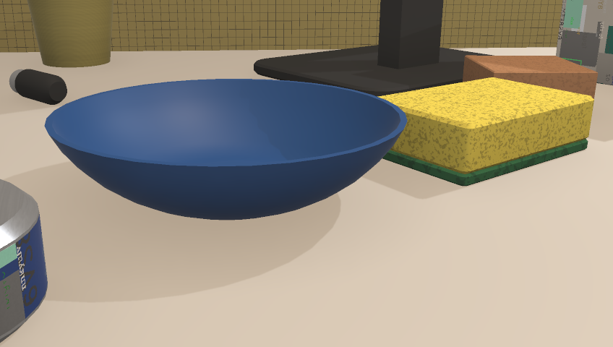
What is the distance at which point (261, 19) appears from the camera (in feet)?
3.330

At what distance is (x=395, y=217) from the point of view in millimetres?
302

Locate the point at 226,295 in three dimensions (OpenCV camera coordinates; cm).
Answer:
(-2.7, 4.1, 23.4)

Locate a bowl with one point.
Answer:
(226, 137)

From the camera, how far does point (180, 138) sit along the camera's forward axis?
37.1 centimetres

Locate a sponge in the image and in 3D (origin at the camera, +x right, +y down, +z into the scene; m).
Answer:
[488, 128], at (0.090, -0.022, 0.339)

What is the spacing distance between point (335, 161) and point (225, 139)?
0.434 ft

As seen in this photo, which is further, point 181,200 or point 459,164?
point 459,164

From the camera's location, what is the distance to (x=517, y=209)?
31.3 centimetres

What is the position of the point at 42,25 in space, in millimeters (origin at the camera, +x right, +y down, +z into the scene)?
(-240, -134, 625)

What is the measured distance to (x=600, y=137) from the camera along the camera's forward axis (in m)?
0.431

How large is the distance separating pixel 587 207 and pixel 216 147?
0.622 ft

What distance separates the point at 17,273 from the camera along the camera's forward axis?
0.664ft

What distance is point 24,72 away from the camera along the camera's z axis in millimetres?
503

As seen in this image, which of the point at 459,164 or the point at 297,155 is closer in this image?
the point at 459,164

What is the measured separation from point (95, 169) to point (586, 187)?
0.768 feet

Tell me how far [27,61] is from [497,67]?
444 millimetres

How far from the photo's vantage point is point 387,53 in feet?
1.974

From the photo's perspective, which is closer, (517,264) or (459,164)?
(517,264)
